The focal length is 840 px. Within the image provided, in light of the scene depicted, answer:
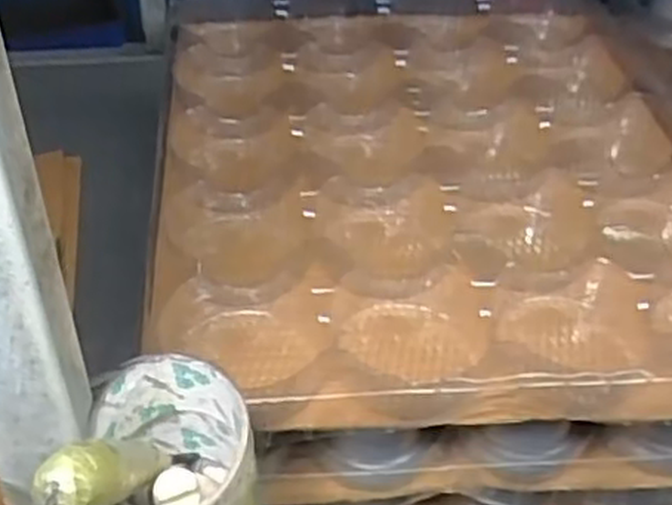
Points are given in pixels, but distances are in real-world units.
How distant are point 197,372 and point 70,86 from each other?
106.5cm

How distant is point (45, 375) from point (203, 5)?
26.73 inches

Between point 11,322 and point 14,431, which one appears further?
point 14,431

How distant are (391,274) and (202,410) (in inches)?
8.93

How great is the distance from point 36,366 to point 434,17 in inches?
29.11

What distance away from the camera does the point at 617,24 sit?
0.943 meters

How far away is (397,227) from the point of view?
26.38 inches

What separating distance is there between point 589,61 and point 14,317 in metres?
0.710

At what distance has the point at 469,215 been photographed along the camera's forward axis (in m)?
0.680

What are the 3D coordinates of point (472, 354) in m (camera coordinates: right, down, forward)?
(0.090, 0.068, 0.568)

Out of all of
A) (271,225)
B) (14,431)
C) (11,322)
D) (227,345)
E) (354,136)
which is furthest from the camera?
(354,136)

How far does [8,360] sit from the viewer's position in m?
0.312

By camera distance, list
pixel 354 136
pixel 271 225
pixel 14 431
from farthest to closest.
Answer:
pixel 354 136 > pixel 271 225 > pixel 14 431

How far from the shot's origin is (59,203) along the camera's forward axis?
3.790 ft

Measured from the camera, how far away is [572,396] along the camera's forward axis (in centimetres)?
53.9

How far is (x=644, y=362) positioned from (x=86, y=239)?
0.843 m

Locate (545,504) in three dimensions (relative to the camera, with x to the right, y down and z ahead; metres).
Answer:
(0.149, 0.181, 0.617)

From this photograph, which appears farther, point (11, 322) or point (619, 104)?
point (619, 104)

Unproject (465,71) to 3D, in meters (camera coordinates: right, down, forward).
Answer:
(0.129, -0.182, 0.857)

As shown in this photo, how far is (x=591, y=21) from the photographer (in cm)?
92.3

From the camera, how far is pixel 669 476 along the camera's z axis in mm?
614

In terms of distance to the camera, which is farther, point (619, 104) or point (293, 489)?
point (619, 104)

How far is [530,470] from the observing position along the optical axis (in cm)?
59.9
